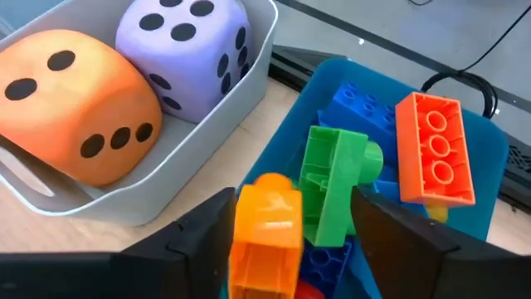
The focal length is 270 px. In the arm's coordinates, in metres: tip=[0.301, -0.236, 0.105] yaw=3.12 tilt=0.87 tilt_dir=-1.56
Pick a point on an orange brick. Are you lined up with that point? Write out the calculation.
Orange brick: at (267, 232)
Spot straight below the gripper: (290, 203)
Error right in the image ≈ -0.010 m
Error up in the image ≈ -0.013 m
Image right, in the arm's axes = (cos(yaw), sin(yaw)) = (cos(3.12), sin(3.12)) = (-1.000, 0.022)
Image up, in the arm's axes = (-sin(yaw), cos(yaw)) = (-0.022, -1.000)
Move = error right × image right + error up × image up = -0.010 × (-1.000, 0.022) + (-0.013) × (-0.022, -1.000) = (0.010, 0.013) m
Goal = tip + move = (0.301, -0.236) + (0.010, 0.013) = (0.311, -0.223) m
Length of the move = √(0.010² + 0.013²) = 0.016 m
Lined up (within 0.02 m)? 0.016 < 0.02, so yes
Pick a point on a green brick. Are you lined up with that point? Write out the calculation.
Green brick: at (337, 184)
Spot straight below the gripper: (290, 203)
Error right in the image ≈ 0.025 m
Error up in the image ≈ 0.016 m
Image right, in the arm's axes = (cos(yaw), sin(yaw)) = (cos(3.12), sin(3.12)) = (-1.000, 0.022)
Image up, in the arm's axes = (-sin(yaw), cos(yaw)) = (-0.022, -1.000)
Move = error right × image right + error up × image up = 0.025 × (-1.000, 0.022) + 0.016 × (-0.022, -1.000) = (-0.025, -0.015) m
Goal = tip + move = (0.301, -0.236) + (-0.025, -0.015) = (0.276, -0.251) m
Length of the move = √((-0.025)² + (-0.015)²) = 0.029 m
Lined up (within 0.02 m)? 0.029 ≥ 0.02, so no
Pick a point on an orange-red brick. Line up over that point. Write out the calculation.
Orange-red brick: at (432, 149)
Spot straight below the gripper: (290, 203)
Error right in the image ≈ 0.084 m
Error up in the image ≈ 0.040 m
Image right, in the arm's axes = (cos(yaw), sin(yaw)) = (cos(3.12), sin(3.12)) = (-1.000, 0.022)
Image up, in the arm's axes = (-sin(yaw), cos(yaw)) = (-0.022, -1.000)
Move = error right × image right + error up × image up = 0.084 × (-1.000, 0.022) + 0.040 × (-0.022, -1.000) = (-0.085, -0.038) m
Goal = tip + move = (0.301, -0.236) + (-0.085, -0.038) = (0.216, -0.274) m
Length of the move = √((-0.085)² + (-0.038)²) = 0.093 m
Lined up before the move (within 0.02 m)? 0.093 ≥ 0.02, so no
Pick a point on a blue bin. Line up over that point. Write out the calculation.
Blue bin: at (490, 158)
Spot straight below the gripper: (290, 203)
Error right in the image ≈ 0.128 m
Error up in the image ≈ 0.042 m
Image right, in the arm's axes = (cos(yaw), sin(yaw)) = (cos(3.12), sin(3.12)) = (-1.000, 0.022)
Image up, in the arm's axes = (-sin(yaw), cos(yaw)) = (-0.022, -1.000)
Move = error right × image right + error up × image up = 0.128 × (-1.000, 0.022) + 0.042 × (-0.022, -1.000) = (-0.129, -0.039) m
Goal = tip + move = (0.301, -0.236) + (-0.129, -0.039) = (0.172, -0.275) m
Length of the move = √((-0.129)² + (-0.039)²) = 0.135 m
Lined up before the move (within 0.02 m)? 0.135 ≥ 0.02, so no
